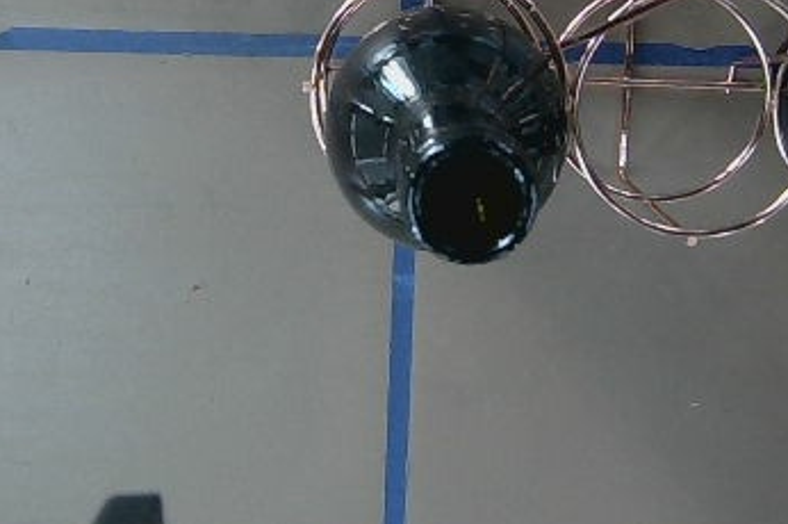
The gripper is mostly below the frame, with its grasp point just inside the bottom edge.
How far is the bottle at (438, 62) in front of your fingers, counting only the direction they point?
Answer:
13.9 cm.
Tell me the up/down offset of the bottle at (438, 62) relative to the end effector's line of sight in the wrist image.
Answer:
Up: 6.2 cm.
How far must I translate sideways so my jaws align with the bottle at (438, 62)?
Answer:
Left: 0.2 cm.
